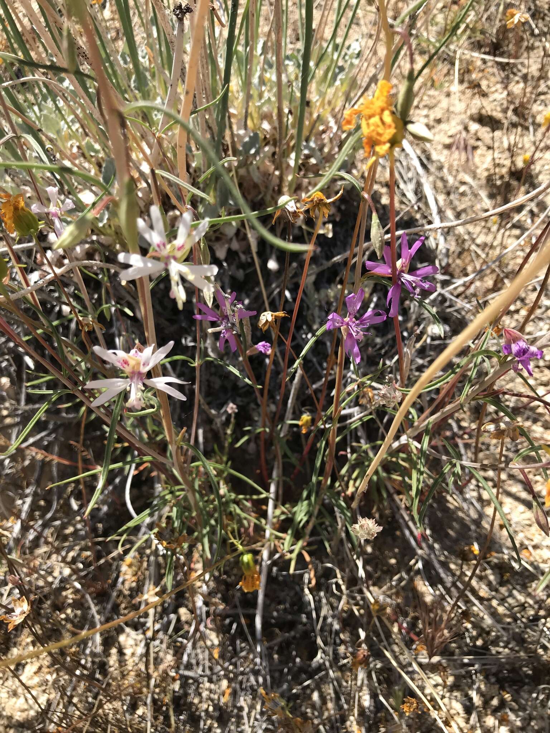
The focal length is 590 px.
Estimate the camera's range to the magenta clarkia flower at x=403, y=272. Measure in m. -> Roughly 0.221 m.
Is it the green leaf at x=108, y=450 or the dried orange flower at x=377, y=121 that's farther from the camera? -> The farther one is the green leaf.
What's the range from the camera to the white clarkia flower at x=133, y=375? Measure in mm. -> Estimated at 178 mm.
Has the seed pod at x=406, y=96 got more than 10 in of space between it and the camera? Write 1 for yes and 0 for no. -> 0
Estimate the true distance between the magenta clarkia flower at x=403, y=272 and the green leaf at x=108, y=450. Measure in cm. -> Straight line: 12.3 cm.
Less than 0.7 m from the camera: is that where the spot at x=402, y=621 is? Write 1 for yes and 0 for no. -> 1
